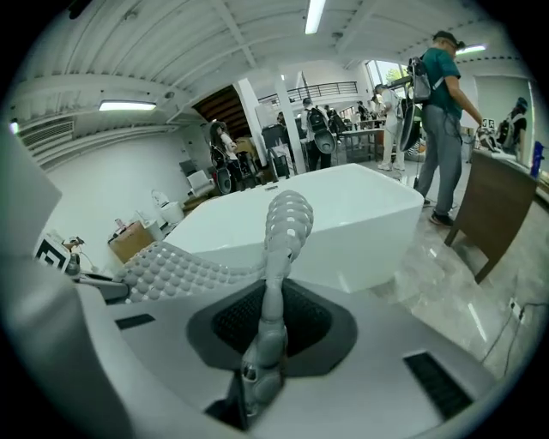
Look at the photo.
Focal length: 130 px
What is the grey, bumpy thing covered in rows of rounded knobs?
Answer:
It looks like a gripper finger with a textured, bumpy surface.
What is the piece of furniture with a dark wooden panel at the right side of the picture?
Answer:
It looks like a desk or table.
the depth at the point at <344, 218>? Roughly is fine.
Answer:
0.4 meters
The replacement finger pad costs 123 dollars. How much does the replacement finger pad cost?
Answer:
123 dollars.
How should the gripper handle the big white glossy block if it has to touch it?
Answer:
Touch it gently with the soft finger pads and avoid scraping, so the shiny surface isn't scratched.
